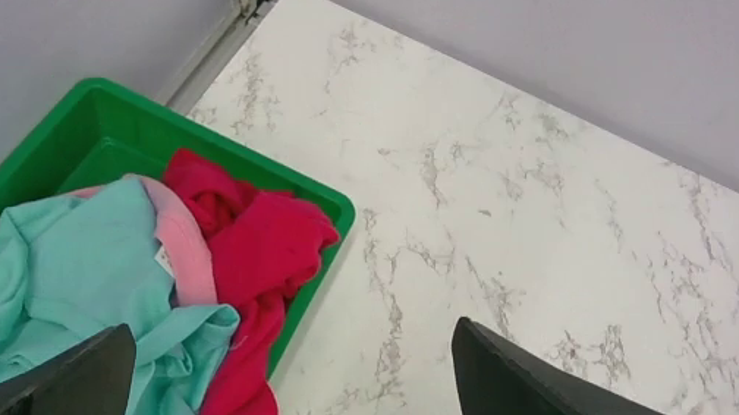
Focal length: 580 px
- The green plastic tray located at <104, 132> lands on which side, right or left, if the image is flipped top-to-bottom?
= left
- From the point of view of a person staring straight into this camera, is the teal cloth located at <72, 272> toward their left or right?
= right
